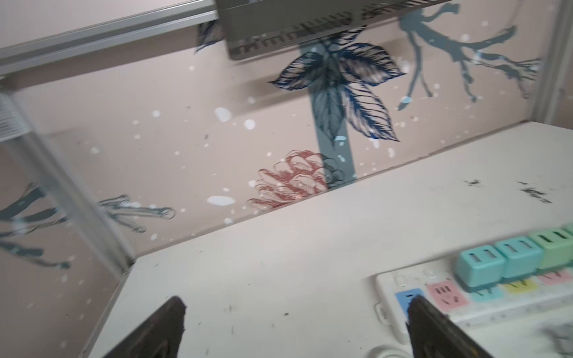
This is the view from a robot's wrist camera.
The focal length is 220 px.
- What's the distance from my viewpoint to pixel (520,116) (centimeters)? Round it. Return JSON.
- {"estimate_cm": 65}
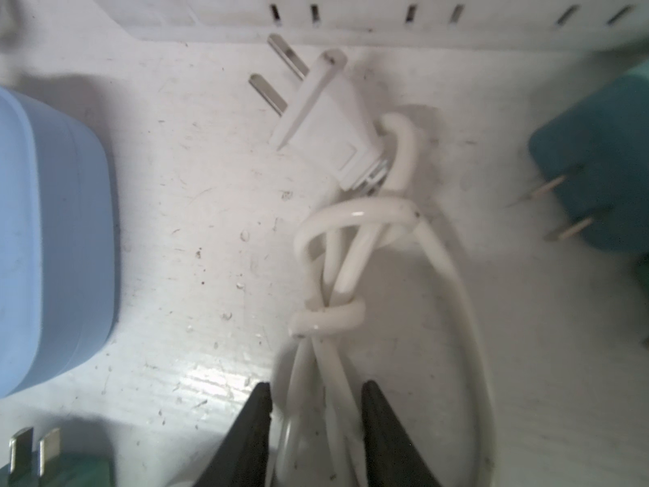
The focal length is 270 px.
- What's the distance from my viewpoint to pixel (198,50) (centimeters)? Round it. Return JSON.
- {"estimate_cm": 10}
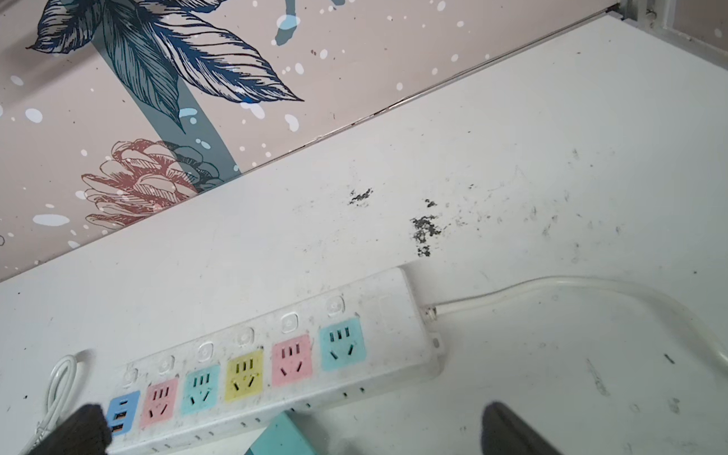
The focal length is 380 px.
- What's the distance from my viewpoint to pixel (473,187) (centimeters)? Round it. Return JSON.
- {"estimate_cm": 39}
